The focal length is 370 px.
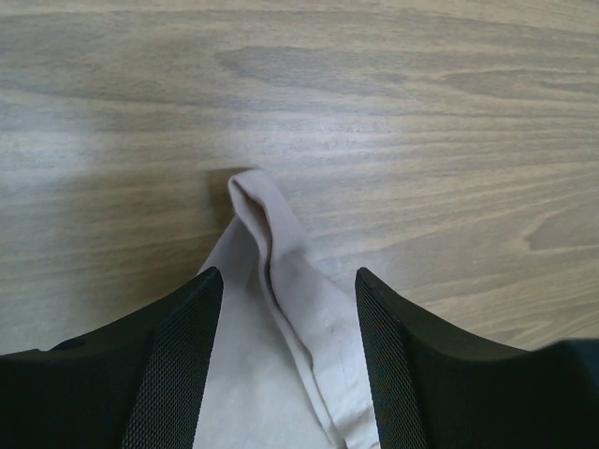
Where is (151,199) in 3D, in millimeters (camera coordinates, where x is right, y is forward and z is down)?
(-58, 140, -11)

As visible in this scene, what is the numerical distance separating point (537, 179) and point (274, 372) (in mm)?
200

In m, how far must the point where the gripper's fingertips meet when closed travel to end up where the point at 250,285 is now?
0.023

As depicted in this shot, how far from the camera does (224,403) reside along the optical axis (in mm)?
174

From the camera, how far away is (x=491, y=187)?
0.216 meters

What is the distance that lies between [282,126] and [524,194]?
168mm

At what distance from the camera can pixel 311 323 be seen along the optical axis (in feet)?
0.566

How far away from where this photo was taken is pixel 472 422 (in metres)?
0.053

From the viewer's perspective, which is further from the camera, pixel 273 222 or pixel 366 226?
pixel 366 226

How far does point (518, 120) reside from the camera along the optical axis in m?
0.212

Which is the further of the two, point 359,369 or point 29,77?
point 359,369

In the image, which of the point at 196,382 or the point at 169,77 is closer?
the point at 196,382

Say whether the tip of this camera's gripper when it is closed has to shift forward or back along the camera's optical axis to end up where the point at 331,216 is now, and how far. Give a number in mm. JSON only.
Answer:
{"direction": "forward", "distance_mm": 26}

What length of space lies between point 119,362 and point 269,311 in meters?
0.106

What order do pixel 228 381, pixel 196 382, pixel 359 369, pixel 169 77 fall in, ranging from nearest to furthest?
pixel 196 382 < pixel 169 77 < pixel 228 381 < pixel 359 369

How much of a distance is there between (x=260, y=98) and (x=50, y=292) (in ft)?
0.356

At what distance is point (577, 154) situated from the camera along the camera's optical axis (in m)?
0.242

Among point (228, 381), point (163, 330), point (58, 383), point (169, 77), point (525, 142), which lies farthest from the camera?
point (525, 142)

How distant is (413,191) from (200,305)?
126 mm

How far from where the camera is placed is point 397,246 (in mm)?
196

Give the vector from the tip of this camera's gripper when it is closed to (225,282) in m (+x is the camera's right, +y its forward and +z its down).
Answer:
(-0.027, 0.009, 0.005)

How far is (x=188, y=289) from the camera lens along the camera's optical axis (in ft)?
0.384

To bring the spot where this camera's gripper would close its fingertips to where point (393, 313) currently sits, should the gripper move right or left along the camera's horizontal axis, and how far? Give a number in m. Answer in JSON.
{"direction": "right", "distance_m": 0.030}

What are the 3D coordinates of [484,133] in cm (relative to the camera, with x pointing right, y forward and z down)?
(10.2, 20.3, -5.3)

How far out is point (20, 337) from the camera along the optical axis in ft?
0.436

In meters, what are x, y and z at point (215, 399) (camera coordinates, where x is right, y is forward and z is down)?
(-0.041, 0.172, 0.081)
